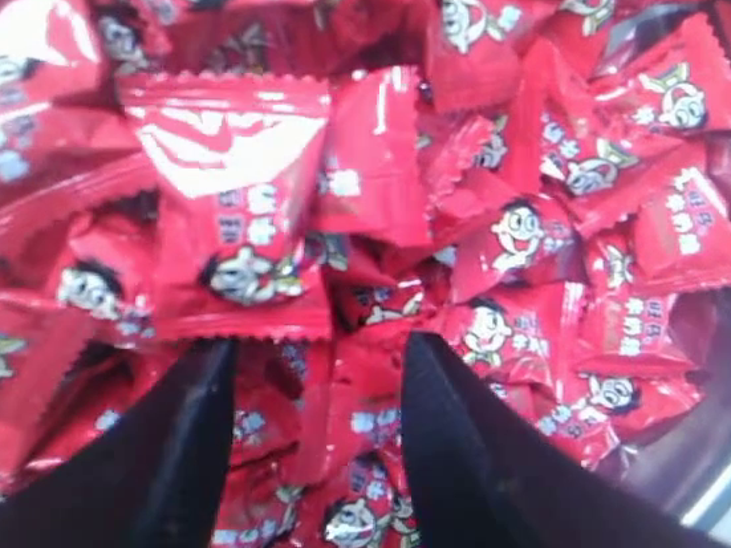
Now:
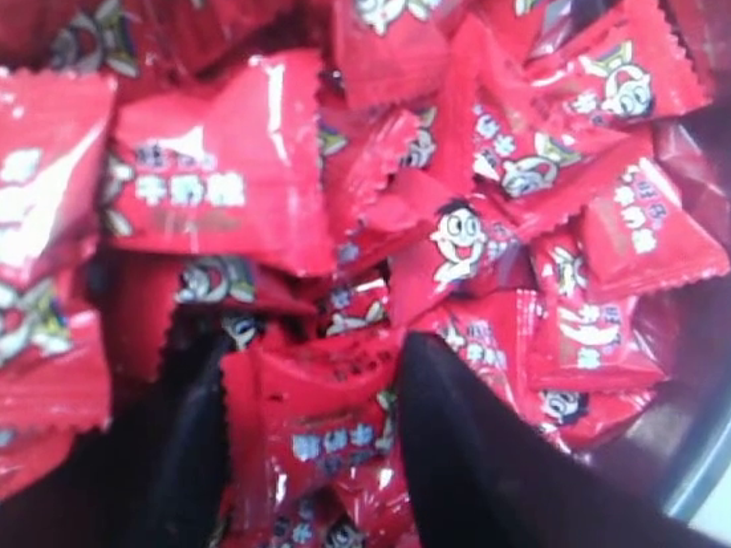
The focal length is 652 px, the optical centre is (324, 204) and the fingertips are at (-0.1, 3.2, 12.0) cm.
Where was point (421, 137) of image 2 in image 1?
[493, 140]
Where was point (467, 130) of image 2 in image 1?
[535, 136]
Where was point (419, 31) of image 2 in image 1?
[496, 50]
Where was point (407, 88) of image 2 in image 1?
[484, 97]
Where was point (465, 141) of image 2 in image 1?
[533, 145]
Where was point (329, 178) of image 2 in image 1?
[418, 172]
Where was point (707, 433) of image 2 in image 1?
out of view
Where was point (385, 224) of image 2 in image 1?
[457, 212]
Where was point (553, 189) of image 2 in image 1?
[613, 189]
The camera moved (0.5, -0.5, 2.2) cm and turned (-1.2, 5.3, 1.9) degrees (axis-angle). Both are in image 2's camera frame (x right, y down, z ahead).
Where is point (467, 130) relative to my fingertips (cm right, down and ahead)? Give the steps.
In image 1: (535, 136)
Lens distortion: small
Without the rotation = (535, 136) rotated by (1.2, -5.3, -1.9) degrees = (468, 118)
Parallax in y = 118 − 130 = -12 px
Pixels from centre = 118 − 204 = -86 px
Depth = (focal length × move down − pixels from centre × move ahead) / parallax = (652 × (-0.5) − (-86) × 2.2) / (-12) = (-326 − (-189.2)) / (-12) = -136.8 / (-12) = 11.4 cm
Right of the camera = (x − centre x) × depth / focal length = (467 − 324) × 11.4 / 652 = 2.5 cm
Down from the camera = (y − centre y) × depth / focal length = (130 − 204) × 11.4 / 652 = -1.3 cm
From the fingertips = (right, down, depth) − fingertips = (2.5, -1.3, 11.4) − (-0.1, 3.2, 12.0) = (2.6, -4.5, -0.6) cm
Between the fingers? no
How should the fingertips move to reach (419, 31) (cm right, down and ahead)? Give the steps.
In image 1: (496, 50)
Lens distortion: small
Without the rotation = (496, 50) rotated by (1.2, -5.3, -1.9) degrees = (428, 34)
Parallax in x = 428 − 419 = 9 px, too small to triangulate
Depth by eye ≈ 10.2 cm
Right of the camera = (x − centre x) × depth / focal length = (419 − 324) × 10.2 / 652 = 1.5 cm
Down from the camera = (y − centre y) × depth / focal length = (31 − 204) × 10.2 / 652 = -2.7 cm
From the fingertips = (right, down, depth) − fingertips = (1.5, -2.7, 10.2) − (-0.1, 3.2, 12.0) = (1.6, -5.9, -1.8) cm
Between the fingers? no
